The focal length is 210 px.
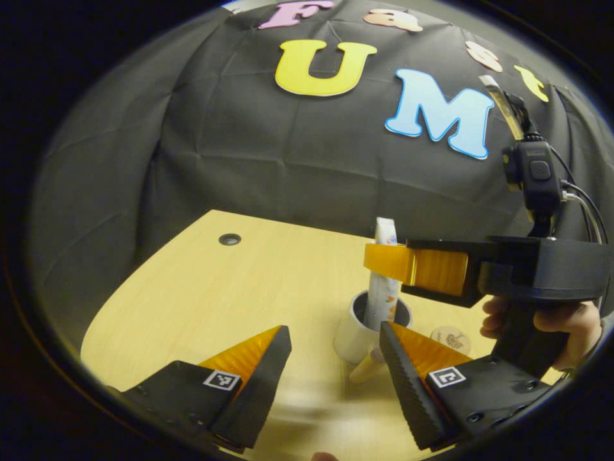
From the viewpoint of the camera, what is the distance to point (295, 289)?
0.380 metres

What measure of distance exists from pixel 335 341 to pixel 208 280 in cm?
27.0

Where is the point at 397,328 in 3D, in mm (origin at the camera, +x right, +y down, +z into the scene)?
(63, 80, 120)

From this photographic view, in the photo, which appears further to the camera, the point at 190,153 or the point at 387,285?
the point at 190,153

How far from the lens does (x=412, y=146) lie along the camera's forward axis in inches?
19.81

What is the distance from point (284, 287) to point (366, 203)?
40.2 centimetres

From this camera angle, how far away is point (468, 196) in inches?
22.21

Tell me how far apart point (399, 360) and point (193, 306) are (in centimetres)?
33.7

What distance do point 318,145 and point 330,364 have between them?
0.582m

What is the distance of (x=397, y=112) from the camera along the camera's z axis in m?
0.455

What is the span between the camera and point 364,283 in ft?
1.378

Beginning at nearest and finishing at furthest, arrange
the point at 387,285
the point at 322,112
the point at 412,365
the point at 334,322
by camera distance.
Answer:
the point at 412,365
the point at 387,285
the point at 334,322
the point at 322,112

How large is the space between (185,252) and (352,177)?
51.4cm

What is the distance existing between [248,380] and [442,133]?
71.9cm

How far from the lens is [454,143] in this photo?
1.532 ft

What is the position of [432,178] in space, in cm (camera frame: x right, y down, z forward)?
(39.5, -19.5, 54.7)

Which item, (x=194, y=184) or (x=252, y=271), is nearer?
(x=252, y=271)

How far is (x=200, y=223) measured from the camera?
573mm

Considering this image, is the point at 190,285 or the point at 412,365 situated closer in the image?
the point at 412,365

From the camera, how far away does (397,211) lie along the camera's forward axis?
0.625 meters

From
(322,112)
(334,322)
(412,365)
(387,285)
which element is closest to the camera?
(412,365)

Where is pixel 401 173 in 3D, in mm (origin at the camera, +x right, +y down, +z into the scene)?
(284, -201, 552)

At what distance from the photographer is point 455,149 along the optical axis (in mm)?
481
